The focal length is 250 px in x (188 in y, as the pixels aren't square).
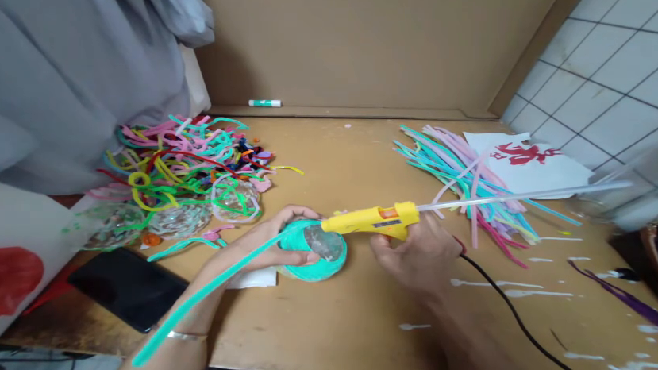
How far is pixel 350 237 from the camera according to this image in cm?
38.8

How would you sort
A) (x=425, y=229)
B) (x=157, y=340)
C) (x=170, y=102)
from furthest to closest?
1. (x=170, y=102)
2. (x=425, y=229)
3. (x=157, y=340)

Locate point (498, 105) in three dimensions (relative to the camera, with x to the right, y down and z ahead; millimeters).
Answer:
(467, -289, 768)

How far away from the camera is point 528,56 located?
0.68 metres

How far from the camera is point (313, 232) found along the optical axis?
30.2 centimetres

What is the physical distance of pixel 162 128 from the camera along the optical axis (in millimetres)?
436

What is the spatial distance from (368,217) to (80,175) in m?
0.41

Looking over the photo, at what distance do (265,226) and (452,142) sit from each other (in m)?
0.51

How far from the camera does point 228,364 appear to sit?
0.26 meters

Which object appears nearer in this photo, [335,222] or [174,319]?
[174,319]

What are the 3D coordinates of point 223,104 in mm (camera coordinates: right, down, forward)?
(-325, -322, 737)

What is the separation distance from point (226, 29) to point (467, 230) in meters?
0.88

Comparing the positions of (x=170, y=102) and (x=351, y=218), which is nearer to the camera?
(x=351, y=218)

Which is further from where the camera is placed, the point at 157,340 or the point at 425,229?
the point at 425,229

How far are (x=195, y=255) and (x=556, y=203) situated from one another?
2.078 feet

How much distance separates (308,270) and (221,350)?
0.529 feet

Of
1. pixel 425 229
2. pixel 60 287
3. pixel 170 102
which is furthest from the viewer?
pixel 170 102

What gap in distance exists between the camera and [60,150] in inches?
10.92

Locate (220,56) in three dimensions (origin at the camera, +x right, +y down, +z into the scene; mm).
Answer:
(-311, -483, 693)

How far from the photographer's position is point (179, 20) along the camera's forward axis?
424 mm

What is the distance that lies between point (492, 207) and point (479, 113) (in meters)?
0.48

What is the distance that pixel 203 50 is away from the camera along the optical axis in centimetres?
68.6

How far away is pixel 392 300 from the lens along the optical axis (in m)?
0.33
